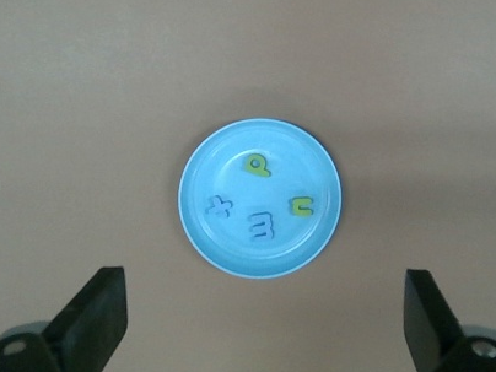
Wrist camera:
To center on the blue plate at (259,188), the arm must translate left.
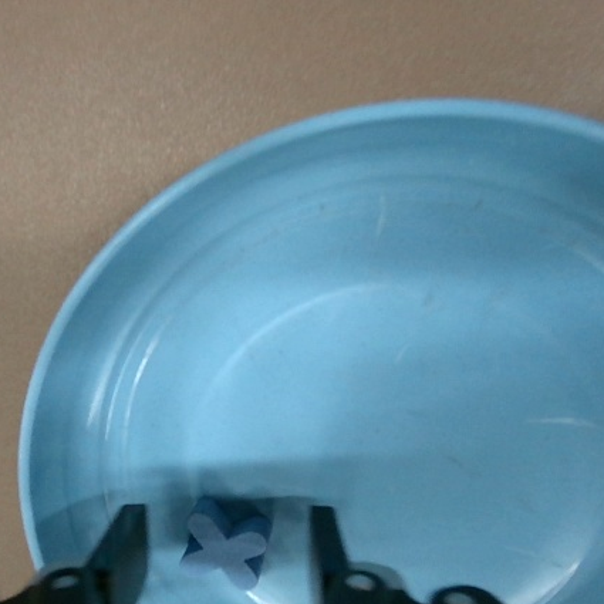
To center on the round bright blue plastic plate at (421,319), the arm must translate right.
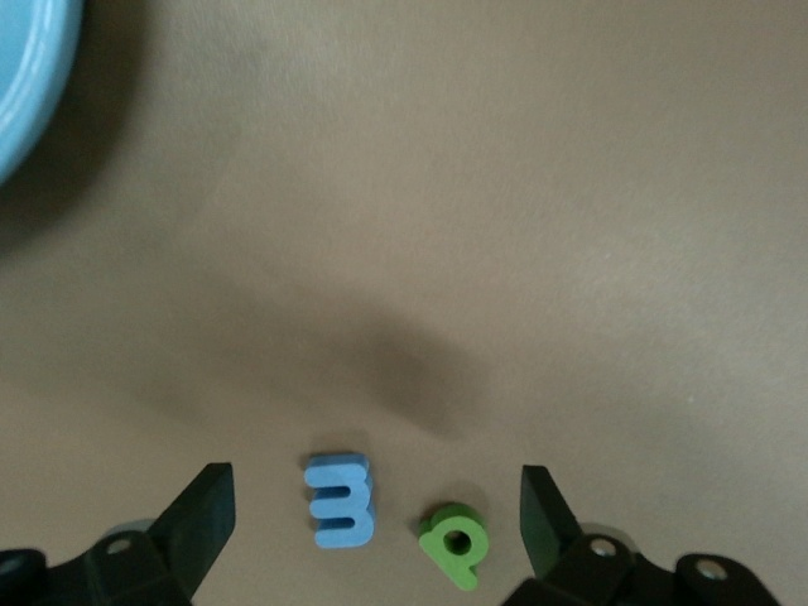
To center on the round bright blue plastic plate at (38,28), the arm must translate left.
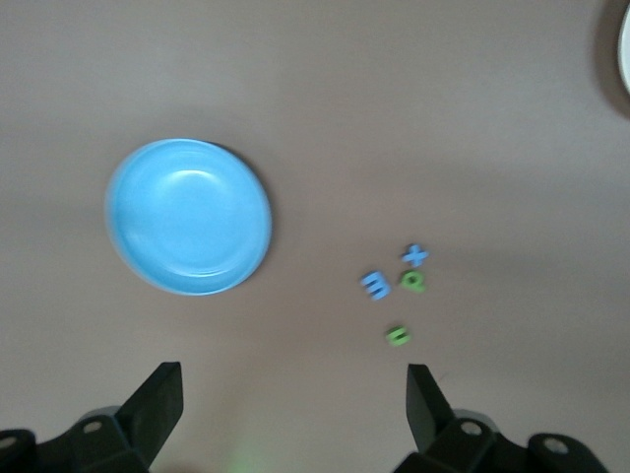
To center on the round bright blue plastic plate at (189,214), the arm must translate left.
